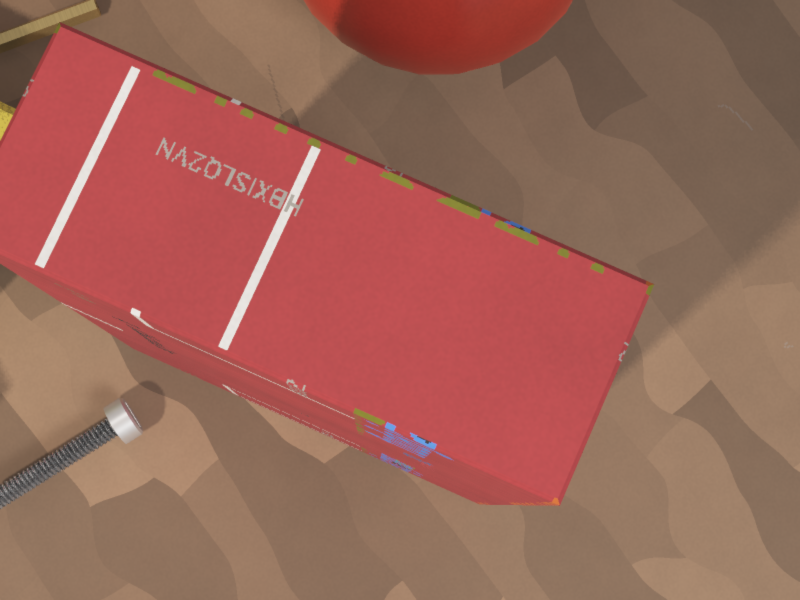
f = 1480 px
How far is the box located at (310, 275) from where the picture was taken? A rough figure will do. 23 centimetres
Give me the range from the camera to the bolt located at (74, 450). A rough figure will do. 39 centimetres
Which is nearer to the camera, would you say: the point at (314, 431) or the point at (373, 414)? the point at (373, 414)
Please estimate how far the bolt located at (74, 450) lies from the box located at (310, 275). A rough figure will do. 18 centimetres
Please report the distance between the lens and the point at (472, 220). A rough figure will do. 23 centimetres
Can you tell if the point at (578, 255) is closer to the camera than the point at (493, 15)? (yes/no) yes
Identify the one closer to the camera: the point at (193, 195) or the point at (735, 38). the point at (193, 195)
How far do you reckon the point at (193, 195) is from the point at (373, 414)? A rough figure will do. 4 centimetres
